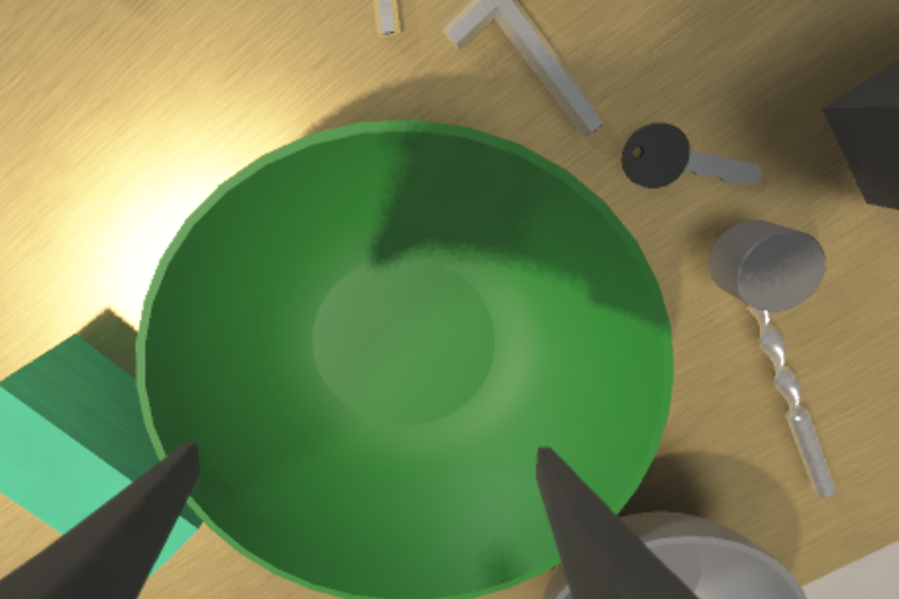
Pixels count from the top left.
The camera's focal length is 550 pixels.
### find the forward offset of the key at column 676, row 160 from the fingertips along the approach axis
9.3 centimetres

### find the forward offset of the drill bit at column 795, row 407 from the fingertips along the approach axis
8.9 centimetres

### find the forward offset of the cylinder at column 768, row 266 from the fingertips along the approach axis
7.6 centimetres

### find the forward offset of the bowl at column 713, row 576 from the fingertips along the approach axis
9.1 centimetres

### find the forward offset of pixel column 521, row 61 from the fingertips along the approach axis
9.7 centimetres

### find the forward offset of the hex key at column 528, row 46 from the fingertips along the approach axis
8.8 centimetres

